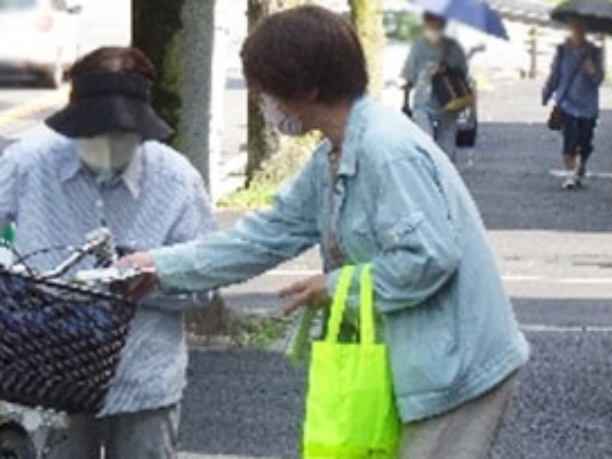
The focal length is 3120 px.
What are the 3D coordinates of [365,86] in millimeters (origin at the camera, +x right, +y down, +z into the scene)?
(138, -331, 7265)

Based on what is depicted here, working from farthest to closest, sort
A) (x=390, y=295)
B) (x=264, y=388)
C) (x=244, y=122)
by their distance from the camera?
(x=244, y=122) > (x=264, y=388) > (x=390, y=295)

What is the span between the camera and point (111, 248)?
7.49 metres

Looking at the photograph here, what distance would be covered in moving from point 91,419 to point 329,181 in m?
1.00

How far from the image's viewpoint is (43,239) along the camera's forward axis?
25.7 ft

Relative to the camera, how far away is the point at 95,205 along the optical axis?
785 cm

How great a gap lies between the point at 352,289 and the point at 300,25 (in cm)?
61

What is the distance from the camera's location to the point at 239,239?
7.37 meters

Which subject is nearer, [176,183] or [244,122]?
[176,183]

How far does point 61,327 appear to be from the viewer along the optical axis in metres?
7.21

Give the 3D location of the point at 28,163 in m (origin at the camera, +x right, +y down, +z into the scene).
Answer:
(-0.70, -0.17, 7.90)

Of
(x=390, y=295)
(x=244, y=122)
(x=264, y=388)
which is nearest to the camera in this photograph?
(x=390, y=295)

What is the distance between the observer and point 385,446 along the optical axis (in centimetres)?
718

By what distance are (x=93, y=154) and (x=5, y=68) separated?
8.65 feet

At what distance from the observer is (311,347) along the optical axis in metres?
7.24

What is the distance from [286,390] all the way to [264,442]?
200cm

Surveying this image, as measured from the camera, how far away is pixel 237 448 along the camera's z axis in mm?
12919

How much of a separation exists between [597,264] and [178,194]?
51.8ft

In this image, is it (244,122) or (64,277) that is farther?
(244,122)

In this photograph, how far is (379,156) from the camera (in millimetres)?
7069

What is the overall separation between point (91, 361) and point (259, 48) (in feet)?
2.72

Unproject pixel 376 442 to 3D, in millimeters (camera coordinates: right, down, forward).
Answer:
(163, 487, 7151)
